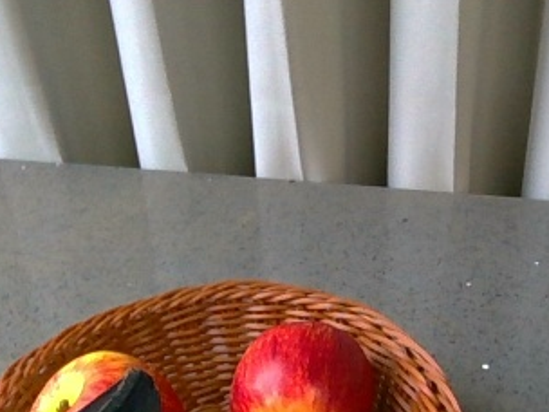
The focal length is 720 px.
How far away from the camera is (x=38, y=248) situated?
0.63m

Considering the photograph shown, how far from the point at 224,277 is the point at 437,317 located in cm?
16.9

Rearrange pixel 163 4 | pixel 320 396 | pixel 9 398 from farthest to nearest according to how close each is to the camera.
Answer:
1. pixel 163 4
2. pixel 9 398
3. pixel 320 396

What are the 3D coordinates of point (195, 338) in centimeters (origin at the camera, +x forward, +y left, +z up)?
(42.5, 4.5, -7.7)

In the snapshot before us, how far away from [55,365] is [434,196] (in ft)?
1.29

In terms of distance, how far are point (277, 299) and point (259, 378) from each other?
0.273 feet

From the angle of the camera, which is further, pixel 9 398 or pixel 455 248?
pixel 455 248

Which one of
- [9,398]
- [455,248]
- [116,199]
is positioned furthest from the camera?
[116,199]

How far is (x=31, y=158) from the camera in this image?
2.525 feet

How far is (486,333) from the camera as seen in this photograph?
0.48m

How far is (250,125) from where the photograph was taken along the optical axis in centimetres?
73.0

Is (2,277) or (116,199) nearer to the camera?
(2,277)

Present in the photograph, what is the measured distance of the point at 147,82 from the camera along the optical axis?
0.68 m

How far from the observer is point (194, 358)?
1.395 feet

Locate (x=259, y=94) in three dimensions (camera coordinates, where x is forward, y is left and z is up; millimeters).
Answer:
(658, 12, 99)

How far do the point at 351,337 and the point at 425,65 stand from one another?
319mm

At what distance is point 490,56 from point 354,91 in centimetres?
12.5

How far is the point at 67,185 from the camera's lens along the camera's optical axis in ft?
2.40

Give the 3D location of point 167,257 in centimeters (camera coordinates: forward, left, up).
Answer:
(59.7, 8.5, -4.2)

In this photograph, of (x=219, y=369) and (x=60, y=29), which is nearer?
(x=219, y=369)

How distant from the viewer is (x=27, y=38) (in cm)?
68.9

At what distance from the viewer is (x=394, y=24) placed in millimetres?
600

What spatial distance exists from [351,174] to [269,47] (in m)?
0.15
